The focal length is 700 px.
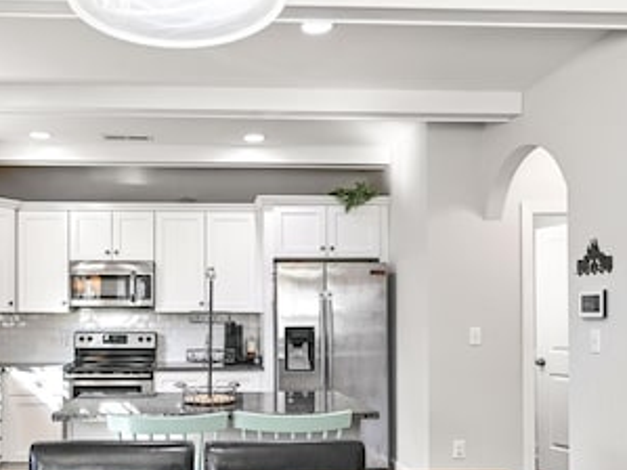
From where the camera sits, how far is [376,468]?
520 cm

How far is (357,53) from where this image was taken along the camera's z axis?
3.75 m

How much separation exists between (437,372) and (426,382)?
3.9 inches

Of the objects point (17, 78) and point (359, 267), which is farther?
point (359, 267)

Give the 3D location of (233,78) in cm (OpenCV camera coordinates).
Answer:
(-46, -87, 402)

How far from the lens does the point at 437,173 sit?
197 inches

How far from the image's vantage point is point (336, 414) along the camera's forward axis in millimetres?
2694

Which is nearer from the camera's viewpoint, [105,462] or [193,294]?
[105,462]

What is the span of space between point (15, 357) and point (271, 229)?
2.53 m

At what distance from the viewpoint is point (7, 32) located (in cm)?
322

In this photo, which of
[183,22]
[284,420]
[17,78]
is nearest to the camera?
[183,22]

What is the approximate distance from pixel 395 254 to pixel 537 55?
2.09 metres

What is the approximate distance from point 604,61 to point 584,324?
1.30m

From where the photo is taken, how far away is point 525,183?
5186 mm

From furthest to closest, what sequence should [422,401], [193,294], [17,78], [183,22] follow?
[193,294] > [422,401] > [17,78] > [183,22]

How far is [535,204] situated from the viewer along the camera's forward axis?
16.9 ft

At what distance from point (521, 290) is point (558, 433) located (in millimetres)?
1547

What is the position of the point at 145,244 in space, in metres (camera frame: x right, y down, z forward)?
(-1.43, 0.08, 5.79)

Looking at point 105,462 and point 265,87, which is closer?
point 105,462

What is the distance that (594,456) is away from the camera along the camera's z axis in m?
3.68

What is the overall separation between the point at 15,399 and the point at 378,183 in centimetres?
366

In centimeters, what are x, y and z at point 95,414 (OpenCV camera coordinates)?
(-93, 77, 283)

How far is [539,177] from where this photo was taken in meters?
5.22
